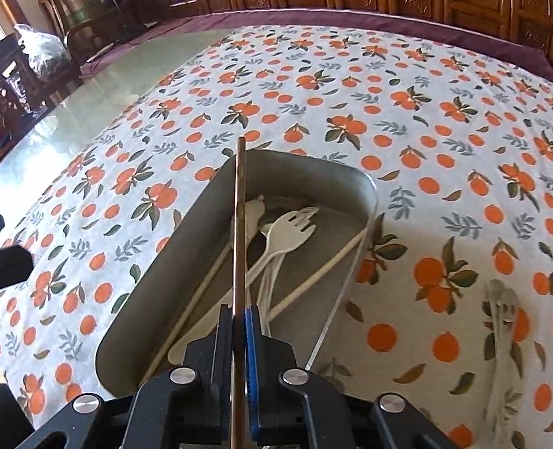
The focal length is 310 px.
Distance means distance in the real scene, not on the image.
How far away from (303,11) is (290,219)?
1153 millimetres

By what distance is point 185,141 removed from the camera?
0.37 m

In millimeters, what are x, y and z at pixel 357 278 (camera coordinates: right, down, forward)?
(61, 40, 224)

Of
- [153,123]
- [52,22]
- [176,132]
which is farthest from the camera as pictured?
[52,22]

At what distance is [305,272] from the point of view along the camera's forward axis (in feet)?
0.76

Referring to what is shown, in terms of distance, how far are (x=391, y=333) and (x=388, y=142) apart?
202mm

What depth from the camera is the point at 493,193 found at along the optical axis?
0.25m

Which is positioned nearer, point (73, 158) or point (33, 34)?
point (73, 158)

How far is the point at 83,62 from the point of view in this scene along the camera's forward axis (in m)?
1.26

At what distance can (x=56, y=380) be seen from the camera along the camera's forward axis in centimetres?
19.7

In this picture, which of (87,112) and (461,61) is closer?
(461,61)

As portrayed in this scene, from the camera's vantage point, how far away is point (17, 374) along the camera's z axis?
201 millimetres

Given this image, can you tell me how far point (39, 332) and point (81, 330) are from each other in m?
0.06

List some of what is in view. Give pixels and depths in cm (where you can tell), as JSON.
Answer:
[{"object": "grey metal tray", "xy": [160, 283], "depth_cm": 20.1}, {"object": "pale utensil", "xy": [501, 333]}]

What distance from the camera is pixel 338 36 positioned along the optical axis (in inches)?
20.42

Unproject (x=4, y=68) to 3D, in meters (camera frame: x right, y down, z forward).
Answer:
(-0.985, -0.618, 0.708)

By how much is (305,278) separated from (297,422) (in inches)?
6.47

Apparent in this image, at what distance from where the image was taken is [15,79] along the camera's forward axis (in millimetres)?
1204
